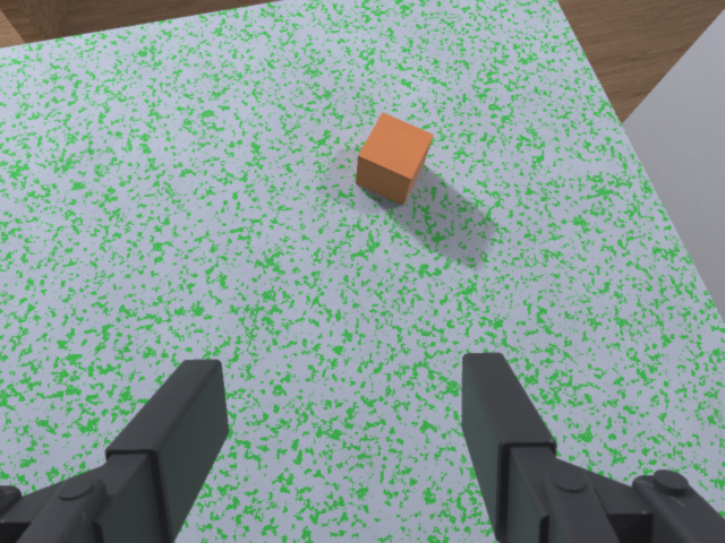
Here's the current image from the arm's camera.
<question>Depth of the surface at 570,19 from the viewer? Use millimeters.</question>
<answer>1597 mm from the camera.</answer>
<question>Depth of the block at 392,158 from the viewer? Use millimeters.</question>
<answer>338 mm from the camera.</answer>
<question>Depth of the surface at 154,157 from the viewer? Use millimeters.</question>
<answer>371 mm from the camera.</answer>
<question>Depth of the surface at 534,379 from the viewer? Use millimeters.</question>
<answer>334 mm from the camera.</answer>
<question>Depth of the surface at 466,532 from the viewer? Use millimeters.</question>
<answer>302 mm from the camera.</answer>
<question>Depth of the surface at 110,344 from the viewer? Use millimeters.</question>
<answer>325 mm from the camera.</answer>
